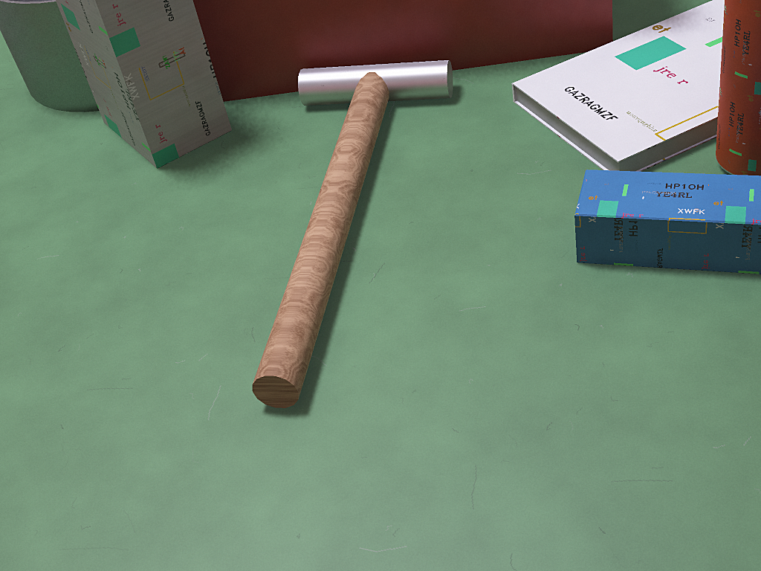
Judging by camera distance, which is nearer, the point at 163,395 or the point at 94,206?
the point at 163,395

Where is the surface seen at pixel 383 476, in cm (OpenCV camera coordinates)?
(0.2, 9.2, 50.0)

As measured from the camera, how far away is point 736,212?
1.801 ft

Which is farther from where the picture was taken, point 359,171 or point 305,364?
point 359,171

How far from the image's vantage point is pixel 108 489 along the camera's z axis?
20.55 inches

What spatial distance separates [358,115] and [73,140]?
237 millimetres

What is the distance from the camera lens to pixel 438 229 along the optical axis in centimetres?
63.7

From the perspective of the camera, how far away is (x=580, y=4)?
2.435ft

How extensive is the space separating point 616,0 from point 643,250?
32.4 centimetres

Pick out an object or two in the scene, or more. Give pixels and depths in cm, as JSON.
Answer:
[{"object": "hammer", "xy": [335, 207], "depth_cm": 63.0}]

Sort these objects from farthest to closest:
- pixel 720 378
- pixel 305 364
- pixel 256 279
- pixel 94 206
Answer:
pixel 94 206 > pixel 256 279 > pixel 305 364 > pixel 720 378

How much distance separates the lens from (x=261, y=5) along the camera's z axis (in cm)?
74.6

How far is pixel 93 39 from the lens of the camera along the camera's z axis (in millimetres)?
708

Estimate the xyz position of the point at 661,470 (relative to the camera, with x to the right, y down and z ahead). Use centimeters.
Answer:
(12.9, 8.5, 47.6)

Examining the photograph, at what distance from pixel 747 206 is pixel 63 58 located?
1.691 feet

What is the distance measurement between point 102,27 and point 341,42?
177 millimetres

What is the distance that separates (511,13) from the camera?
0.747 meters

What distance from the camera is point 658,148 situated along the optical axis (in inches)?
25.39
